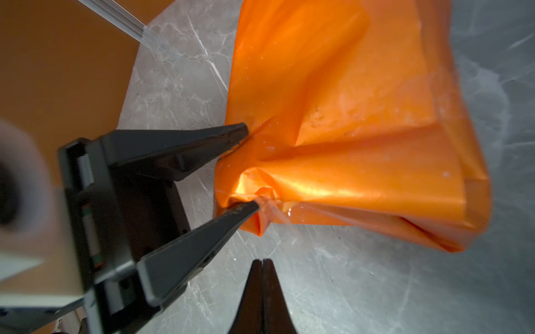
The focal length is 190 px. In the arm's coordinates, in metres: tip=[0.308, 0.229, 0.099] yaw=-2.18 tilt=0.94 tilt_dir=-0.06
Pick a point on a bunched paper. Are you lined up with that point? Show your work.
Bunched paper: at (362, 115)
Going straight down, the gripper lands at: (321, 251)
Gap right in the picture ≈ 0.054 m
Gap up in the picture ≈ 0.066 m
Picture right, in the arm's axes = (cos(yaw), sin(yaw)) = (cos(-2.18), sin(-2.18)) = (-0.572, -0.820)
Picture up, in the arm's axes = (-sin(yaw), cos(yaw)) = (0.820, -0.572)
Move = gap right · picture right + gap up · picture up = 0.054 · (-0.572, -0.820) + 0.066 · (0.820, -0.572) = (0.023, -0.082) m
New position = tip + move = (0.308, 0.229) + (0.023, -0.082) = (0.331, 0.147) m
Distance to move = √(0.023² + (-0.082)²) = 0.085 m
Lined up (within 0.02 m)? 0.085 ≥ 0.02, so no
